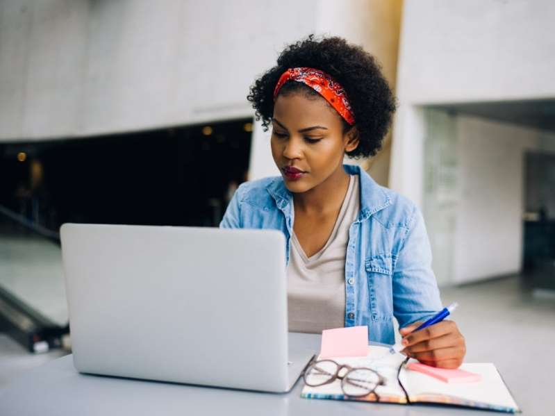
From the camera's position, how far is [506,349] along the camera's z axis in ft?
14.2

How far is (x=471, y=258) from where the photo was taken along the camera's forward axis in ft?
25.5

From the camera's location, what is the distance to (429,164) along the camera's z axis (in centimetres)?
662

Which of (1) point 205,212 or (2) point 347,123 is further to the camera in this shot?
(1) point 205,212

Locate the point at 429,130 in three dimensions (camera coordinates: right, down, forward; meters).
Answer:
(2.03, -1.03, 6.52)

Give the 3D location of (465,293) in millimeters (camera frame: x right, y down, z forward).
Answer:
(2666, 1215, 6938)

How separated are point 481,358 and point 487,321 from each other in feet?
4.69

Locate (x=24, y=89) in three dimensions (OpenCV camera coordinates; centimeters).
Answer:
(-530, -247, 1023)

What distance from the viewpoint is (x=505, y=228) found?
8688 millimetres

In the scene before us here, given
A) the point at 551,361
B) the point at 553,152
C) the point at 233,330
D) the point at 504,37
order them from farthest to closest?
1. the point at 553,152
2. the point at 504,37
3. the point at 551,361
4. the point at 233,330

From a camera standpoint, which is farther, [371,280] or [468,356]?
[468,356]

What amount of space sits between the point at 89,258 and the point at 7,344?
16.2ft

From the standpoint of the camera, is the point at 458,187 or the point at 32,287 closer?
the point at 32,287

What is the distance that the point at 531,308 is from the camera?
20.1ft

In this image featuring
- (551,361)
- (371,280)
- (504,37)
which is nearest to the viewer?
(371,280)

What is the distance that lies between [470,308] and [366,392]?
5625mm

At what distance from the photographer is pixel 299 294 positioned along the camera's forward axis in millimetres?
1459

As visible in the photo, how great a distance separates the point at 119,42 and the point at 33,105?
3.09 m

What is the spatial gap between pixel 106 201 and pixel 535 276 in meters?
11.3

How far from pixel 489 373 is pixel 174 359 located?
24.3 inches

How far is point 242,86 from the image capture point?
20.6 feet

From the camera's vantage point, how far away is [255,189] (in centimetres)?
171

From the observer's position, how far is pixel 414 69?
594cm
